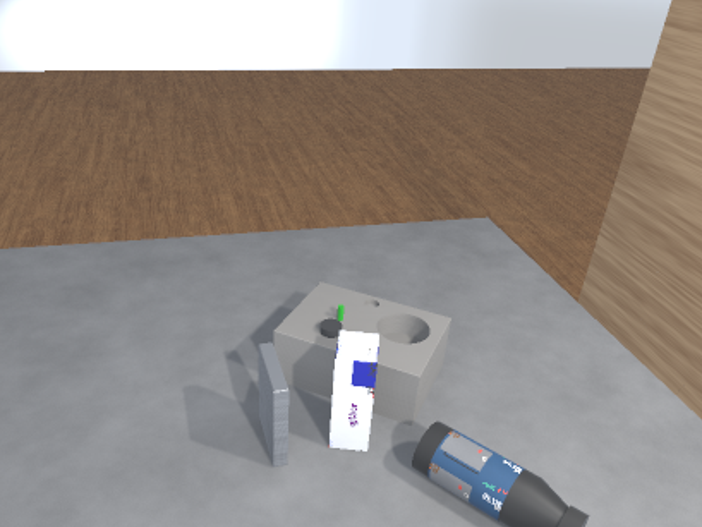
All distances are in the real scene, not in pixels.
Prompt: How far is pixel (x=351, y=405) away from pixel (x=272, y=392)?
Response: ~7.0 cm

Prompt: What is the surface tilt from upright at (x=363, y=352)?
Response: ~89 deg

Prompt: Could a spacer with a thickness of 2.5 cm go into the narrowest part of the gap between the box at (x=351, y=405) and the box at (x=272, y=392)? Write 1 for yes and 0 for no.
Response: 1

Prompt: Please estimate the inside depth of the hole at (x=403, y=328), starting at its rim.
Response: ~2.3 cm

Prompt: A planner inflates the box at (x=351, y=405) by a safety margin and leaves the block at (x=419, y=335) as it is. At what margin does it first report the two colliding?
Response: ~1.0 cm

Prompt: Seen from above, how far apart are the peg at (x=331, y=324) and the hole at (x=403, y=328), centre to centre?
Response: ~6.9 cm

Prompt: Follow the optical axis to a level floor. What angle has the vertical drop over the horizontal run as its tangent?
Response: ~29 deg

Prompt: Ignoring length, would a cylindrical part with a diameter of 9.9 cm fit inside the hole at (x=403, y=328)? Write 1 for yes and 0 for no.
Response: 0

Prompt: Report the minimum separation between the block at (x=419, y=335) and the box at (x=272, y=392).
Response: ~4.4 cm

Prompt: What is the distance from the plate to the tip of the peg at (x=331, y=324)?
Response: ~0.8 cm

